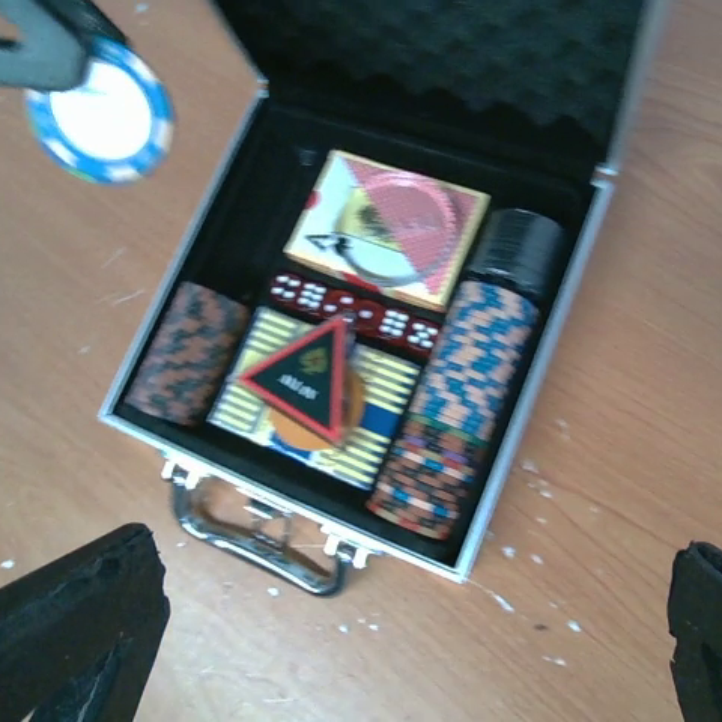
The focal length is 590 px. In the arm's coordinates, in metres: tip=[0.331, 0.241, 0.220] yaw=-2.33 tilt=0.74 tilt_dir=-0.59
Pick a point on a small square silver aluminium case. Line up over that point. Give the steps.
Small square silver aluminium case: at (361, 545)
Where the gripper would land: (483, 526)
Offset right in the image ≈ -0.057 m
Offset up in the image ≈ -0.008 m
Image right, in the arm's axes = (cos(yaw), sin(yaw)) = (cos(-2.33), sin(-2.33)) = (-0.688, -0.725)
Image up, in the arm's axes = (-sin(yaw), cos(yaw)) = (0.725, -0.688)
Move = offset right × image right + offset up × image up = -0.057 × (-0.688, -0.725) + (-0.008) × (0.725, -0.688) = (0.033, 0.047) m
New position = tip + move = (0.331, 0.241) + (0.033, 0.047) = (0.364, 0.288) m
Length of the move = √(0.033² + 0.047²) = 0.057 m
Lined up before the move (within 0.02 m)? 0.057 ≥ 0.02, so no
